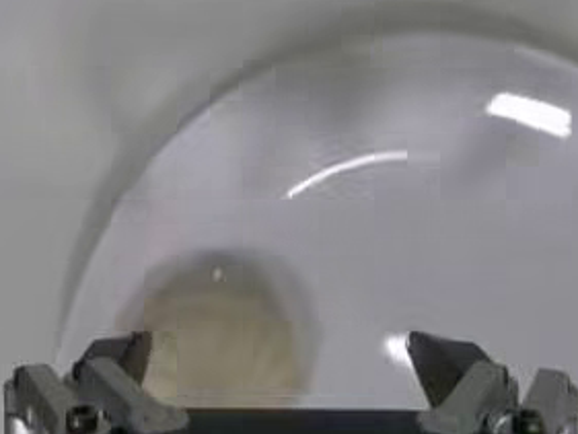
Question: How far back from the lens is point [533, 313]? In cm, please. Use a full sentence.
Answer: Point [533, 313] is at a depth of 31.8 cm.

Question: Could you estimate how far point [463, 173] is from the camera? In cm, please. Use a full sentence.
Answer: From the viewpoint of this photo, point [463, 173] is 31.1 cm away.

Question: What's the z-distance of point [227, 116] from the camera? In cm, please. Use a full sentence.
Answer: Point [227, 116] has a depth from the camera of 28.9 cm.

